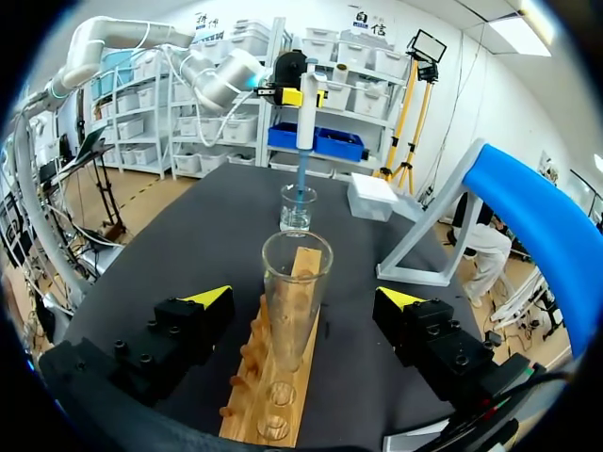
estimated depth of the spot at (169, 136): 1750 mm
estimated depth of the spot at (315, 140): 1617 mm
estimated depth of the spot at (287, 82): 307 mm
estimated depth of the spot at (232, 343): 197 mm
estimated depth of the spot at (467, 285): 1192 mm
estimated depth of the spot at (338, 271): 322 mm
